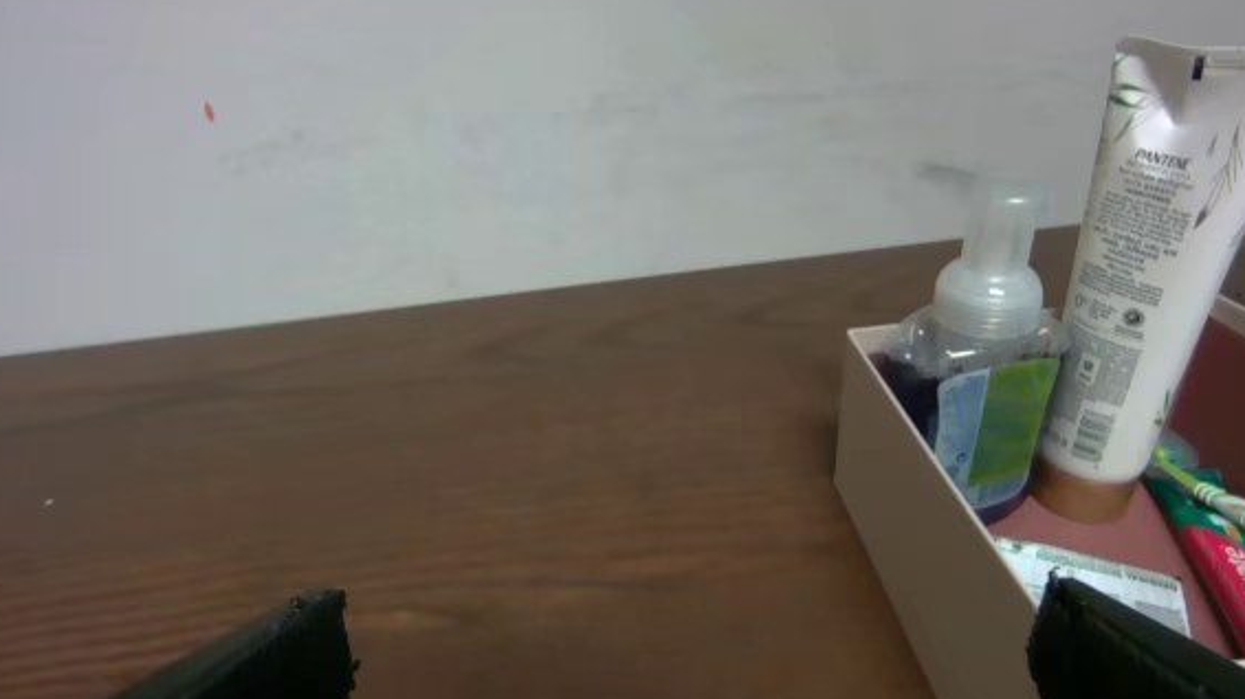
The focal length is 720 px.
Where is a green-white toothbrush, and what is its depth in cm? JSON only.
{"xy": [1171, 462], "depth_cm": 34.7}
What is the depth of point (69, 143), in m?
0.504
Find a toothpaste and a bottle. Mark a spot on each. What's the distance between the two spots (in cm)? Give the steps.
Toothpaste: pixel (1221, 546), depth ≈ 30.3 cm
Bottle: pixel (975, 348), depth ≈ 29.0 cm
Gap across the image ≈ 14.1 cm
Depth gap = 30.3 - 29.0 = 1.3 cm
Distance = √(gap across the image² + depth gap²) = √(14.1² + 1.3²) = 14.2 cm
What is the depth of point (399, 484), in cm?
39.8
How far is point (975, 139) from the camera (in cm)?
62.9
